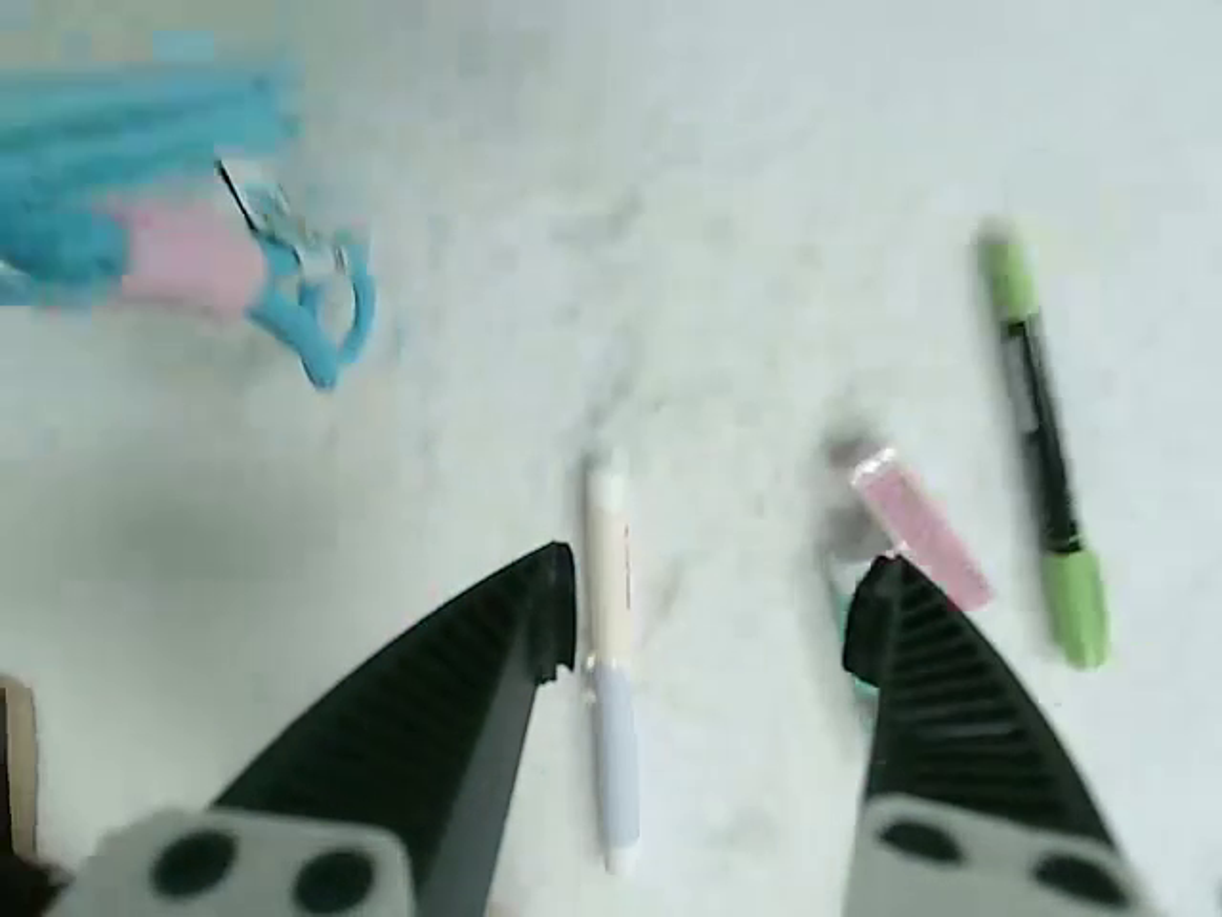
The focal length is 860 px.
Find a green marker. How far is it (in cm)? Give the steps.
Location: (1041, 449)
Edge pixels: (1002, 229), (1088, 667)
Span in pixels = √((1088 - 1002)² + (667 - 229)²) = 446 px
Actual span ≈ 14.1 cm
Depth = focal length × actual span / span in pixels = 860 × 14.1 / 446 = 27.2 cm
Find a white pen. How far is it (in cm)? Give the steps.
Location: (611, 652)
Edge pixels: (602, 457), (617, 868)
Span in pixels = √((617 - 602)² + (868 - 457)²) = 411 px
Actual span ≈ 13.2 cm
Depth = focal length × actual span / span in pixels = 860 × 13.2 / 411 = 27.6 cm
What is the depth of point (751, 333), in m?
0.264
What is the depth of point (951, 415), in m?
0.270
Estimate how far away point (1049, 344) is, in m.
0.270
